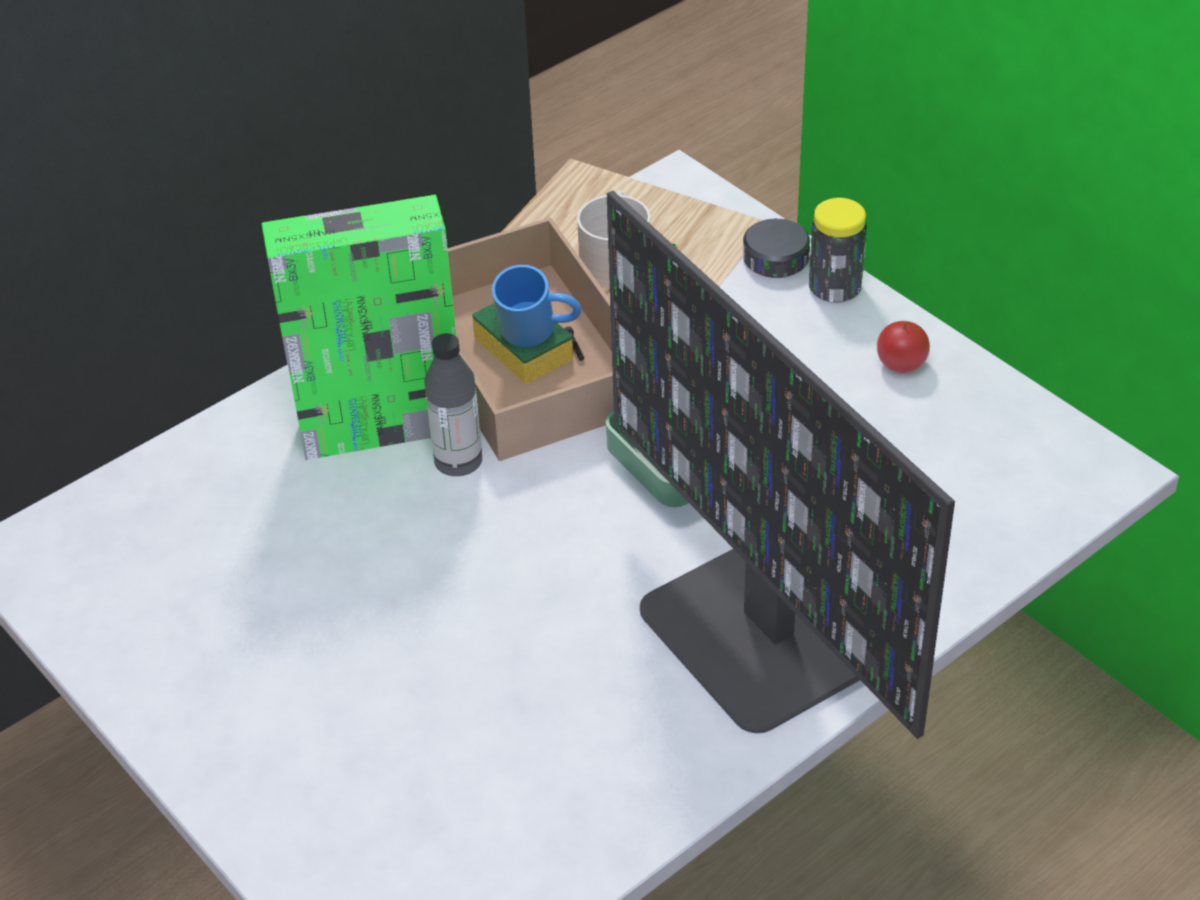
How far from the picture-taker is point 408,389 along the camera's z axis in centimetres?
231.4

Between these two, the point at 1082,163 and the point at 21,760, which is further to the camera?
the point at 21,760

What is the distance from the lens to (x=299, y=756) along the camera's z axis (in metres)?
2.053

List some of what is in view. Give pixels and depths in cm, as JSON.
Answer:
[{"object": "can", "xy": [776, 248], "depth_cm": 254.8}, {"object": "monitor", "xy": [772, 501], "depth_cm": 196.7}]

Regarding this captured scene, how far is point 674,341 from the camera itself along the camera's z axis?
79.03 inches

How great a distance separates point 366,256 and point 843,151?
96.5 centimetres

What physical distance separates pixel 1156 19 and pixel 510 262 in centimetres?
82.5

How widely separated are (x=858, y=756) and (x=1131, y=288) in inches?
31.10

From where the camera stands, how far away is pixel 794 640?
2128 millimetres

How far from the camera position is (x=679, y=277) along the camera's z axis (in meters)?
1.940

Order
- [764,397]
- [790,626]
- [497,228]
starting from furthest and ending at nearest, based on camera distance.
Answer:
[497,228]
[790,626]
[764,397]

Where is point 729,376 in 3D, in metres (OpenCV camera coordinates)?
(0.123, -0.070, 1.935)

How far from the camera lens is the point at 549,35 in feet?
13.504

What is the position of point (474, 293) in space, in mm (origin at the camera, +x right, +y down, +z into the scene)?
(-158, -197, 2553)

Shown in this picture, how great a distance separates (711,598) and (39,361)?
102.4 cm

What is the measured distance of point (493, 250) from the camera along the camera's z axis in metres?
2.530

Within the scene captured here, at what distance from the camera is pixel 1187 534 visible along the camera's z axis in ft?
8.921

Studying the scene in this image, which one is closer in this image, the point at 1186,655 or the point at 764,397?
the point at 764,397
